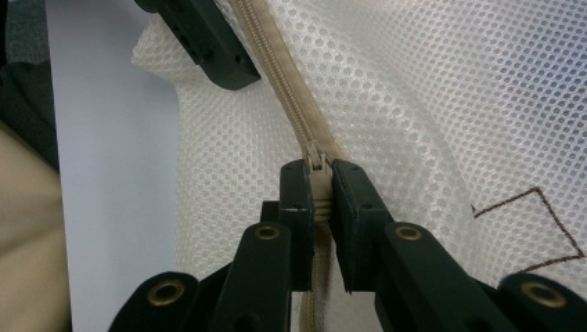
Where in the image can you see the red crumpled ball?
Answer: I can't tell, because I don't see any red crumpled ball.
Say the depth of the zipper at (273,65). Roughly is fine. Use a full sentence.
Answer: From the lens, the zipper at (273,65) is about 94 mm away.
What depth would a depth sensor at the camera report for the spot at pixel (543,61)? Roughly is fine. Use a full sentence.
Answer: Seen from the camera, the spot at pixel (543,61) lies at a depth of 147 mm.
At which pixel can you see a brown stitched square, and how far away, in millimeters?
Answer: (547,228), 136 mm
